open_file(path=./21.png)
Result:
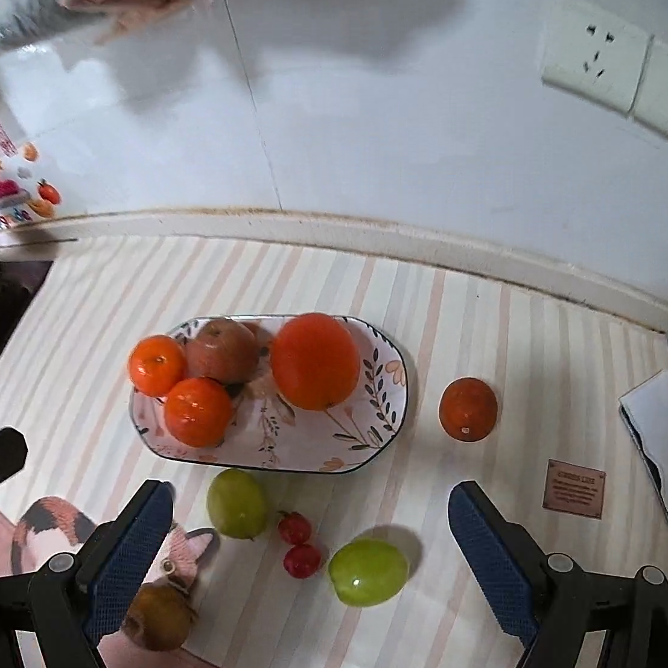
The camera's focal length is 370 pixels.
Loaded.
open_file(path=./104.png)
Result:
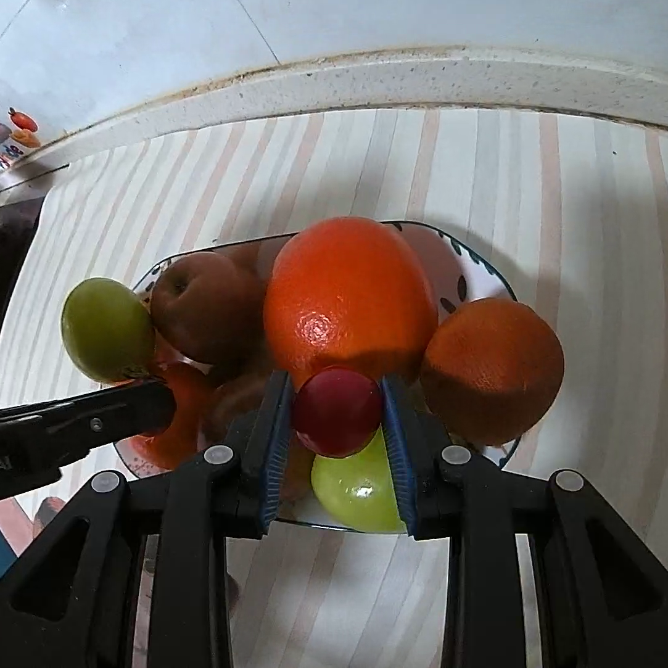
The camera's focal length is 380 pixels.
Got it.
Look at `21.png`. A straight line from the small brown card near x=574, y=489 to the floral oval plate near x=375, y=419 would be 8.5 in long.
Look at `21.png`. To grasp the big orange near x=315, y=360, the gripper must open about 3.0 in.
